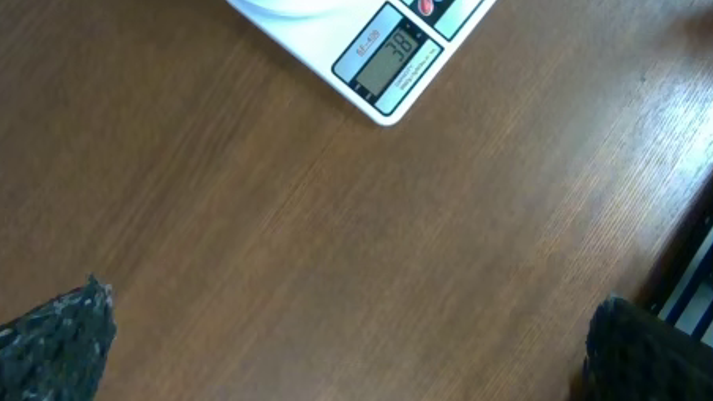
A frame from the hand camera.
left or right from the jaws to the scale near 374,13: Right.
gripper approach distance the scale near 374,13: 31 centimeters.
